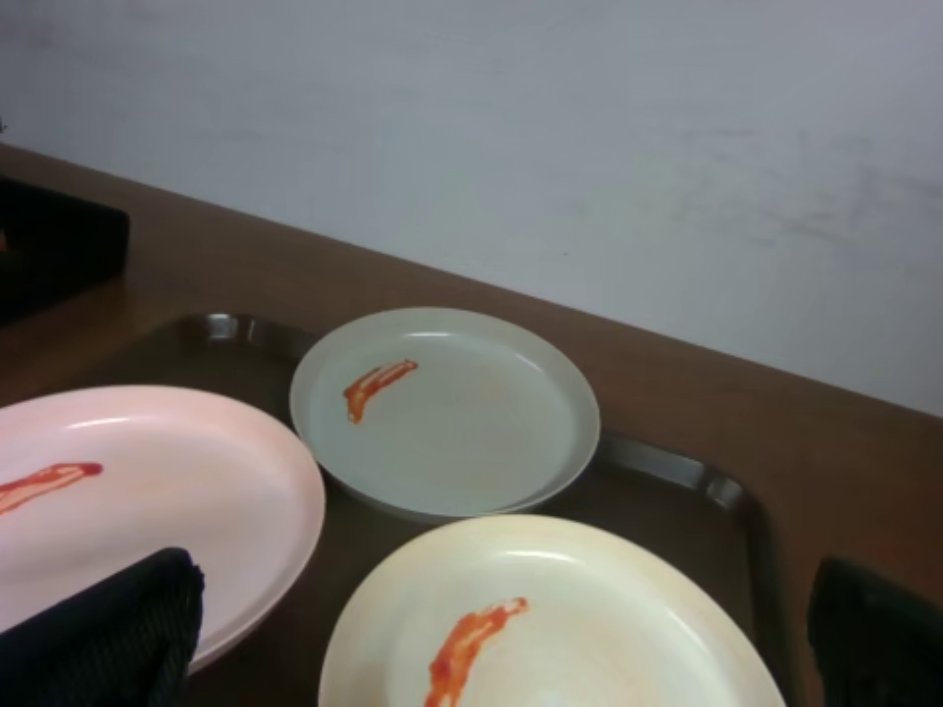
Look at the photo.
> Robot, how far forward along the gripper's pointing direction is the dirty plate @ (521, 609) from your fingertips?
Still 5.9 in.
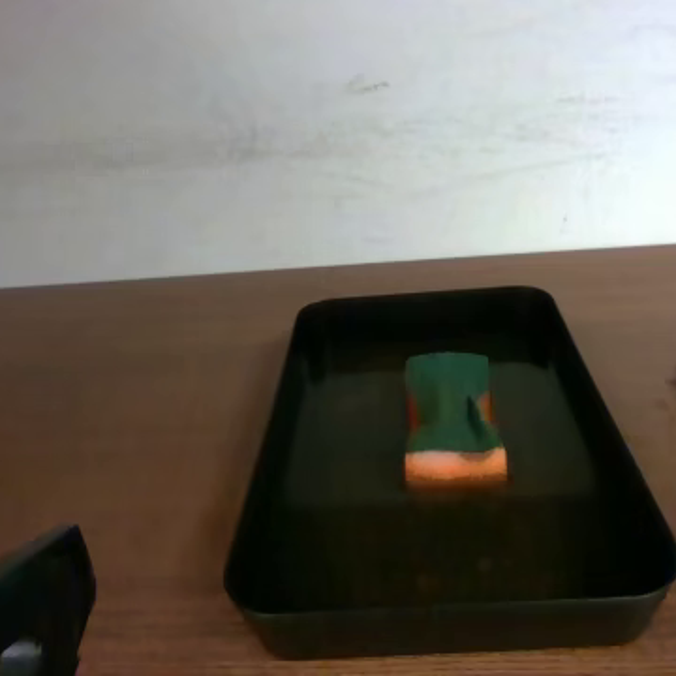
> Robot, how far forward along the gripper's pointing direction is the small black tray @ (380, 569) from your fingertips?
Still 5.7 in.
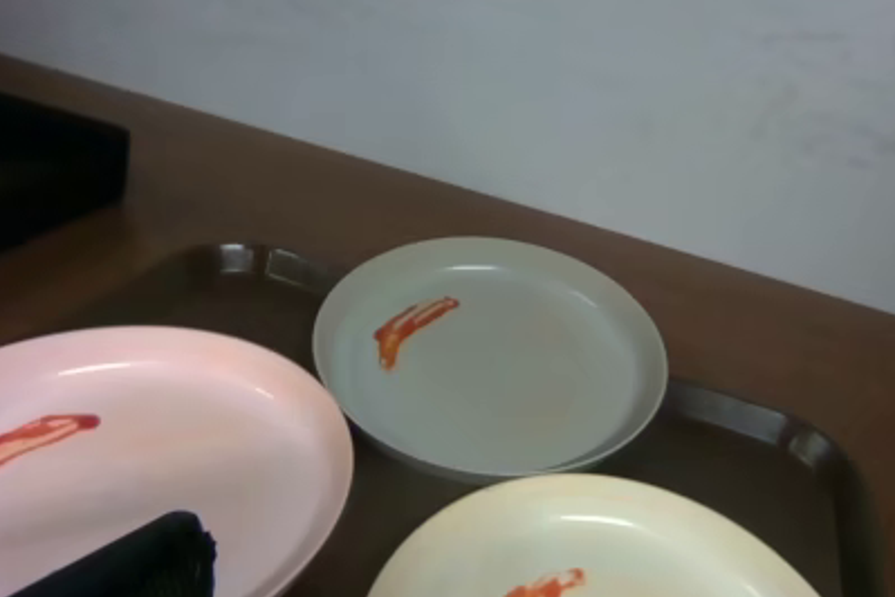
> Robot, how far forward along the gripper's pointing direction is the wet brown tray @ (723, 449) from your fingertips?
Still 10.1 in.
